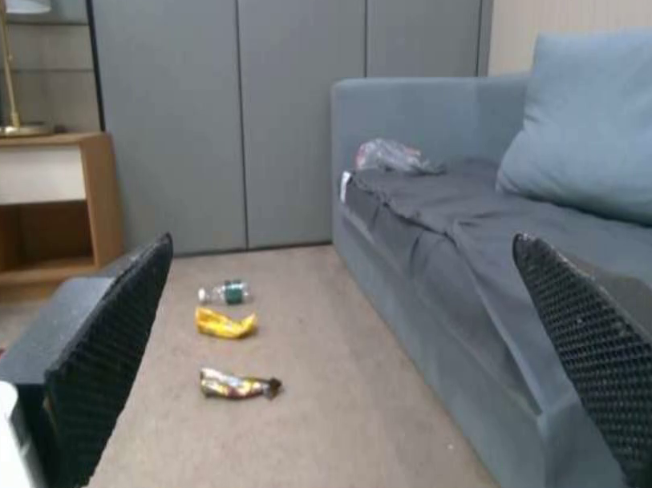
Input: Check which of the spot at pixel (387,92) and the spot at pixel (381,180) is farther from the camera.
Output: The spot at pixel (387,92) is the more distant one.
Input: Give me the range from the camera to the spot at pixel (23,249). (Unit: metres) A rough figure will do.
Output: Looks like 1.5 m.
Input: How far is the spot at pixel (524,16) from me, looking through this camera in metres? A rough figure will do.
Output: 1.6 m, roughly.
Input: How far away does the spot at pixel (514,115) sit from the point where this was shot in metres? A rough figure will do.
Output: I'd estimate 1.5 m.
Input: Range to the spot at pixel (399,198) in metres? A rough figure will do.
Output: It's 1.1 m away.
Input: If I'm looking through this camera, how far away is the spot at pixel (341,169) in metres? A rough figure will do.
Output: It's 1.7 m away.
